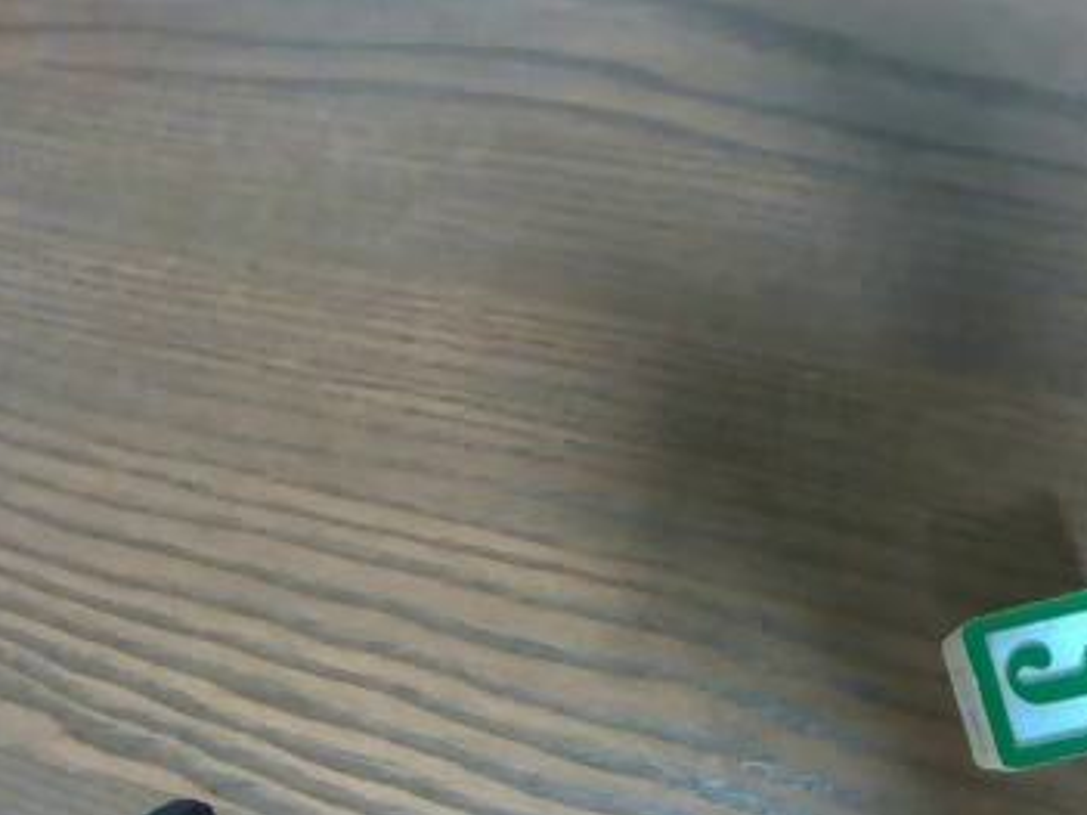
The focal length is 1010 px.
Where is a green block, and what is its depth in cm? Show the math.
Location: (1038, 658)
Endpoints: (1026, 608), (1065, 758)
Size in pixels = √((1065 - 1026)² + (758 - 608)²) = 155 px
Physical size ≈ 2.9 cm
Depth = focal length · physical size / size in pixels = 1010 · 2.9 / 155 = 18.9 cm
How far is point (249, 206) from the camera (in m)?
0.281
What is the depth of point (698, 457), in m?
0.247
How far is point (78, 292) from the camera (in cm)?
28.1
